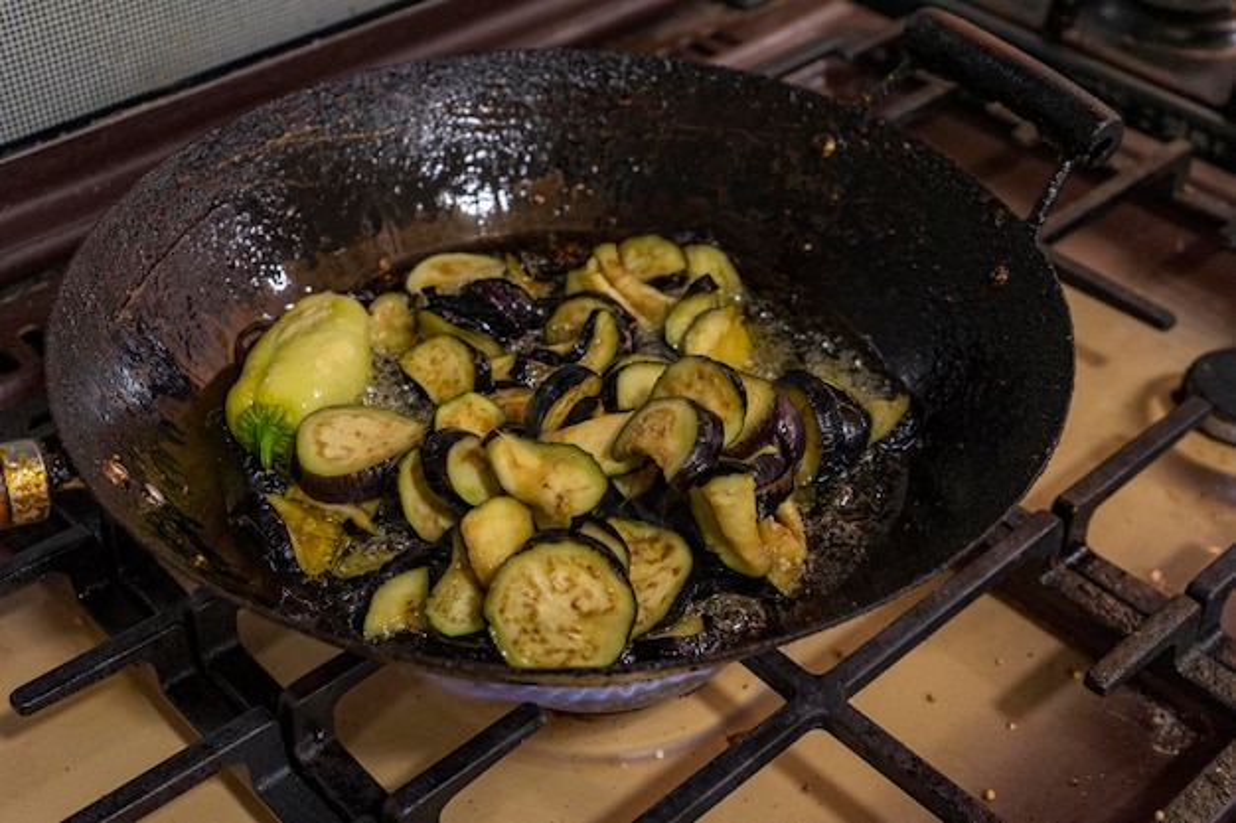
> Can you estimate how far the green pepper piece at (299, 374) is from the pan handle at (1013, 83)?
It comes to 28.2 cm.
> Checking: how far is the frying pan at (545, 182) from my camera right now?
The camera is 84.8 cm from the frying pan at (545, 182).
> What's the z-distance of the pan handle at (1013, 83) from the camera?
Its depth is about 75.8 cm.
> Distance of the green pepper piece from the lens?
Estimated at 73.0 cm.
